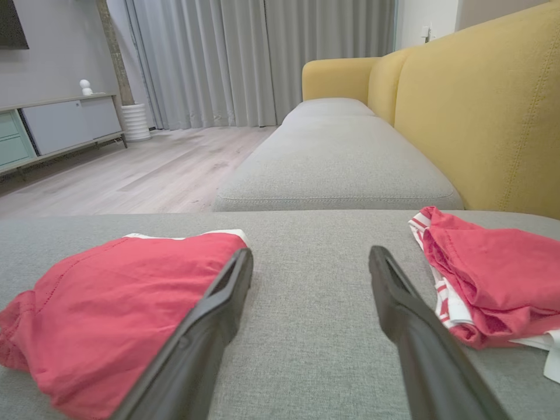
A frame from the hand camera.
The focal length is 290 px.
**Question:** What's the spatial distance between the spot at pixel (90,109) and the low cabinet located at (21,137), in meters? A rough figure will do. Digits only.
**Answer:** 0.7

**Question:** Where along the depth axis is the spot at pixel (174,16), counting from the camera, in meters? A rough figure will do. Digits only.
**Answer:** 3.4

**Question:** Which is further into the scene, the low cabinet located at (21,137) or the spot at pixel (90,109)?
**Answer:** spot at pixel (90,109)

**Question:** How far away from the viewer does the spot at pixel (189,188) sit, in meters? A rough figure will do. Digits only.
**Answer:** 1.7

